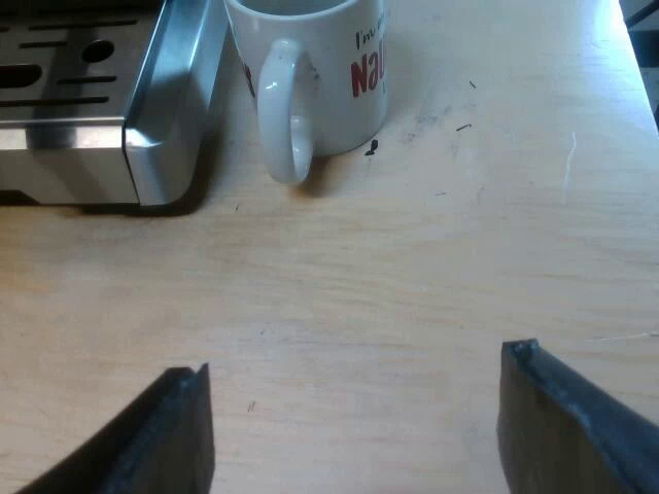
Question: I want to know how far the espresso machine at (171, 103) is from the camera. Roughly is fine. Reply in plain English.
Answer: From where the picture was taken, the espresso machine at (171, 103) is about 0.33 m away.

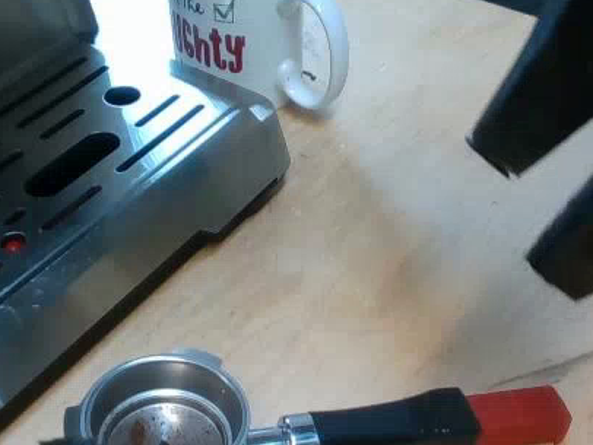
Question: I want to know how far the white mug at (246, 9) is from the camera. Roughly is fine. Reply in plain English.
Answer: From where the picture was taken, the white mug at (246, 9) is about 0.52 m away.

